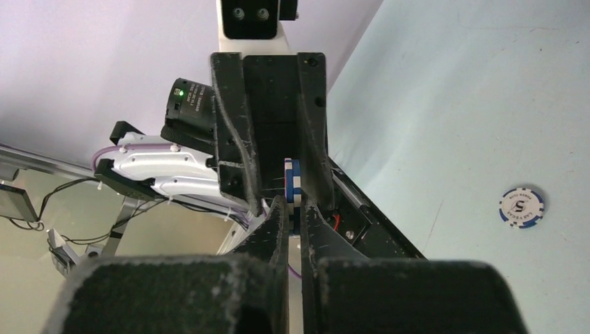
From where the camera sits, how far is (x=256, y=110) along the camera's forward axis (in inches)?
8.43

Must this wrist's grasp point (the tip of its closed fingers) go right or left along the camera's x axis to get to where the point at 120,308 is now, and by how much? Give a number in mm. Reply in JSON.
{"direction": "left", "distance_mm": 18}

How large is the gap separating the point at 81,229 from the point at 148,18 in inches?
20.80

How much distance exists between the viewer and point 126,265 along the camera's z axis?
3.4cm

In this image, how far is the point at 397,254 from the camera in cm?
42.0

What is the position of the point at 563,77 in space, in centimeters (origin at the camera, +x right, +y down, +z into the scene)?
(29.1, -9.9, 32.4)

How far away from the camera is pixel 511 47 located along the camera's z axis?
38.2 cm

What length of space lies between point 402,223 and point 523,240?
15.1 centimetres

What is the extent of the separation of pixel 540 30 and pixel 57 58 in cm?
79.4

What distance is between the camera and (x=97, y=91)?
623mm

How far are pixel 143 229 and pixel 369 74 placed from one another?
666 millimetres

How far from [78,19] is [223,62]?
54.5 cm

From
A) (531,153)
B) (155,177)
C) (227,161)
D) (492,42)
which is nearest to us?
(227,161)

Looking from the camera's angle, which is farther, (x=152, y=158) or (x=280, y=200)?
(x=152, y=158)

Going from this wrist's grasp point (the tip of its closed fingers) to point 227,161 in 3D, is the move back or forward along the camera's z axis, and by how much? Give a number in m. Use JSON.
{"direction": "forward", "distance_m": 0.062}

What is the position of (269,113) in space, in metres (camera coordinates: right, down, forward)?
(-0.020, -0.039, 0.217)

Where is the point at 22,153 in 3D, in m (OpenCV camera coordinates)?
(-0.592, -0.032, 0.637)

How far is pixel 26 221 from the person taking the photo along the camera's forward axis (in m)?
0.672

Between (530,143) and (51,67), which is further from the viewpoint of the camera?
(51,67)

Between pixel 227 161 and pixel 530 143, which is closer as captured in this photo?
pixel 227 161

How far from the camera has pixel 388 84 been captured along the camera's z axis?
0.555m

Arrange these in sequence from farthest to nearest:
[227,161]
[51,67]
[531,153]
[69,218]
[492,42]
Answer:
[69,218]
[51,67]
[492,42]
[531,153]
[227,161]

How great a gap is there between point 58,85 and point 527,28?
2.650 ft

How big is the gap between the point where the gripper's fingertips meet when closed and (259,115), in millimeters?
90

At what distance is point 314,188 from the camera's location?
0.167 m

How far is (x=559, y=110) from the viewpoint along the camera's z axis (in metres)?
0.318

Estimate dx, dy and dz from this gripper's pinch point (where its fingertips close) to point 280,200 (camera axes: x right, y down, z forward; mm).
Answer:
(-7, -3, -18)
